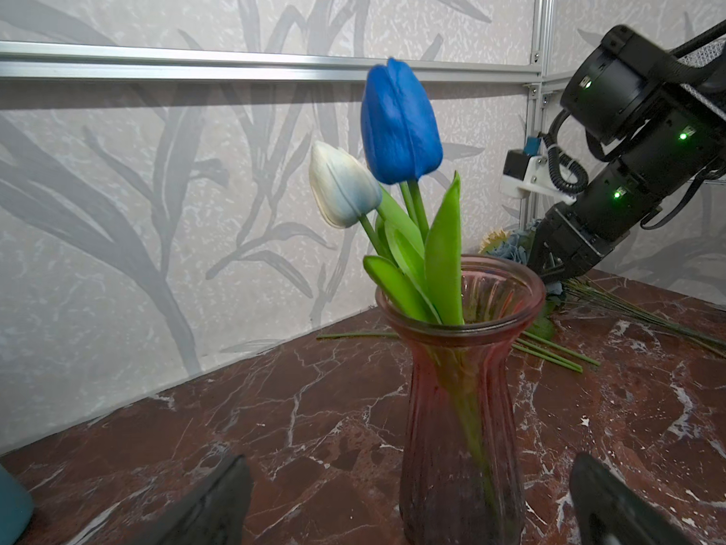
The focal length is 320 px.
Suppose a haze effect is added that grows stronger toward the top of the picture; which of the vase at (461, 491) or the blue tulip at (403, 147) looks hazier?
the blue tulip
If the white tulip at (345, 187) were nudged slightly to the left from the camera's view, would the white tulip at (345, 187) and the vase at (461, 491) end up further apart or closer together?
further apart
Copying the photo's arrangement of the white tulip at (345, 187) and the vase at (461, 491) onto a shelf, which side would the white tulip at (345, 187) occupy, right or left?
left
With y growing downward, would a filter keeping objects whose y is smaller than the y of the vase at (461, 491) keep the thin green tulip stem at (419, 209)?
yes
